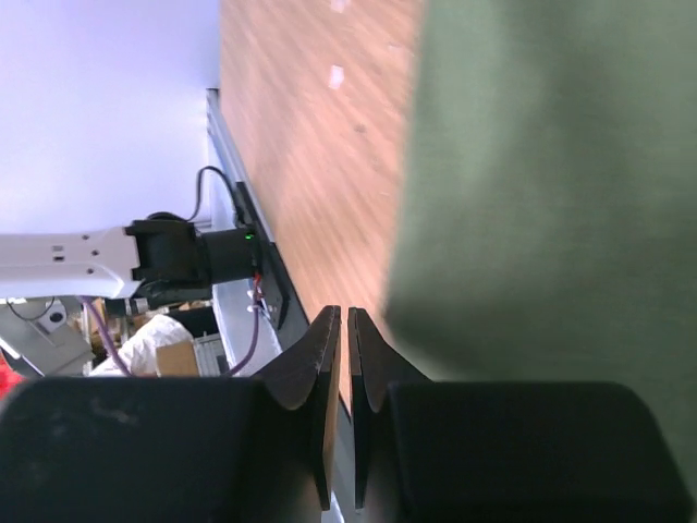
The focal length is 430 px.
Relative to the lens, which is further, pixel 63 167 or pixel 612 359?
pixel 63 167

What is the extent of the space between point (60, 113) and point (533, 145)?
0.69 metres

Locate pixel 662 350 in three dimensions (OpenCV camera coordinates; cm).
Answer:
(8.9, 2.5, 12.0)

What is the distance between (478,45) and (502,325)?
11.1cm

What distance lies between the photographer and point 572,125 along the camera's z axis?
5.25 inches

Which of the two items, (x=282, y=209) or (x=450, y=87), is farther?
(x=282, y=209)

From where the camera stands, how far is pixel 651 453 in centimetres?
3.1

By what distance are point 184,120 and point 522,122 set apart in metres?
0.67

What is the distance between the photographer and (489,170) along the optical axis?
0.553 ft

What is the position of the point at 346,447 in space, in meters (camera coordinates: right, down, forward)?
(-0.003, 0.143, 0.326)

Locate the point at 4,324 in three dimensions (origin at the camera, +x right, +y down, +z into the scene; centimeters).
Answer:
(-56.2, 10.3, 68.7)

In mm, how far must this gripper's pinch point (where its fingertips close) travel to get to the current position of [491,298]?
70

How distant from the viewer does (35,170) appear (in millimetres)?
653

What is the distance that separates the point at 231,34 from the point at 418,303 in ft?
1.38

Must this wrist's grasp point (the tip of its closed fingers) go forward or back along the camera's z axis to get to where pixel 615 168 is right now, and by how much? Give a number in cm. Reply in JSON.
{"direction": "back", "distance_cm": 2.6}

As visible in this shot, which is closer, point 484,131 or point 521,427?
point 521,427

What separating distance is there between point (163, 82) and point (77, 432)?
0.71 m

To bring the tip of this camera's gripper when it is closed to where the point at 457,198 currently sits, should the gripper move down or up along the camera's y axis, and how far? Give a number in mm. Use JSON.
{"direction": "up", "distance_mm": 45}

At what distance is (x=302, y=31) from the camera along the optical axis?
0.31 metres

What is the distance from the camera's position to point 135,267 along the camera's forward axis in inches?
16.67

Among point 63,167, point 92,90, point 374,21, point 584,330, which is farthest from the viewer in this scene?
point 63,167

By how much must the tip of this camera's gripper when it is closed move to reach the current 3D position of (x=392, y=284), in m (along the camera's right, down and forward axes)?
(0.028, -0.004, 0.106)

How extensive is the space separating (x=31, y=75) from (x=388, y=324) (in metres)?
0.60

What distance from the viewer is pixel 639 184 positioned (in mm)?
118

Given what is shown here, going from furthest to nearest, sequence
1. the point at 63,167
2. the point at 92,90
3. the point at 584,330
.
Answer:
the point at 63,167 > the point at 92,90 > the point at 584,330

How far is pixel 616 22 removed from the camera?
11.6 cm

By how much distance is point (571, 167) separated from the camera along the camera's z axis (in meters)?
0.14
